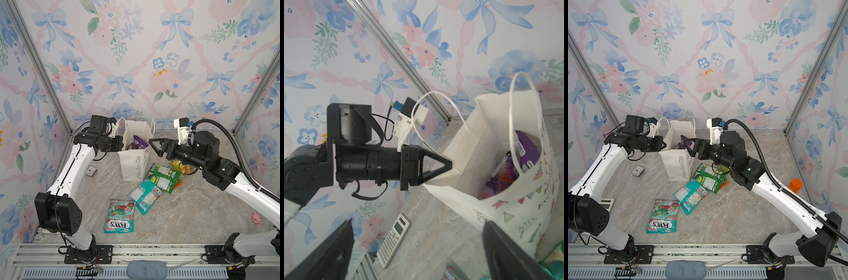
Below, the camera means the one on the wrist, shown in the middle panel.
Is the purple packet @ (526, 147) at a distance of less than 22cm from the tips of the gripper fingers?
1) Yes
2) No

2)

